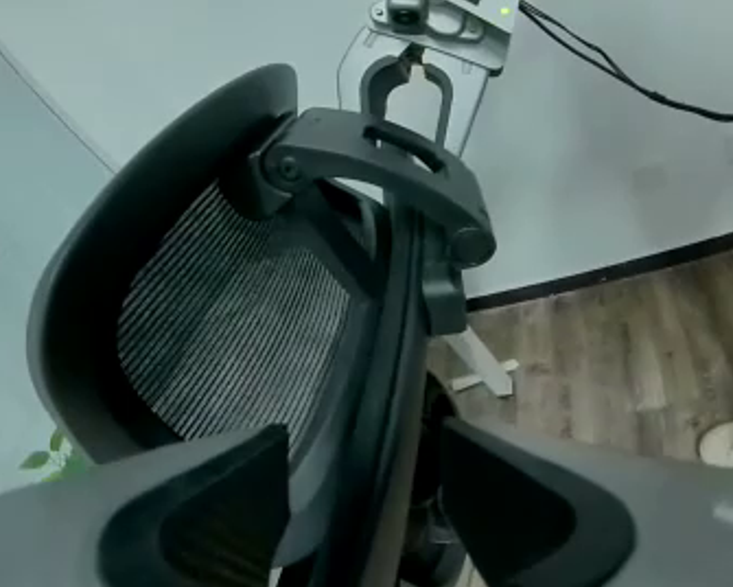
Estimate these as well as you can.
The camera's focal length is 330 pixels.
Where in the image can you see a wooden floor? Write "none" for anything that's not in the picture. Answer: (609, 371)
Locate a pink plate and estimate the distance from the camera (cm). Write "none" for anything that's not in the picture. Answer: none
